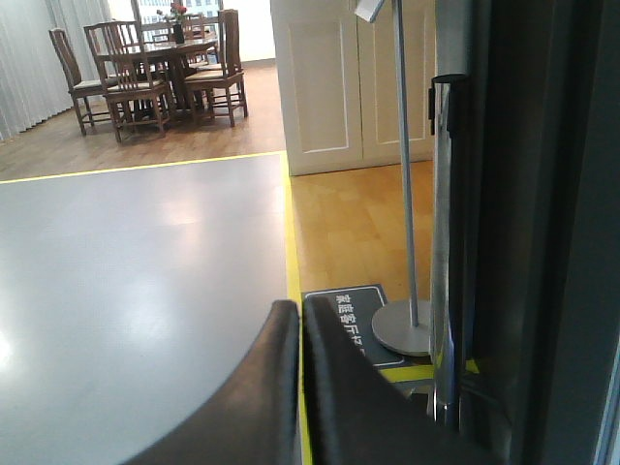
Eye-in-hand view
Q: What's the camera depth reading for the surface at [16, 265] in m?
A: Roughly 2.43 m.
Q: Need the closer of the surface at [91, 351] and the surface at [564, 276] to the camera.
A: That's the surface at [564, 276].
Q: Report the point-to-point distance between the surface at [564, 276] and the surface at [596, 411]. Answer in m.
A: Just about 0.11 m.
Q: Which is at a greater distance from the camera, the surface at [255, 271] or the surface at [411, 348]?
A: The farther one is the surface at [255, 271].
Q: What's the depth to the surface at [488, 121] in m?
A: 1.01 m.
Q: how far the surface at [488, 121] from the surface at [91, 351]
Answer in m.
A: The distance is about 1.52 m.
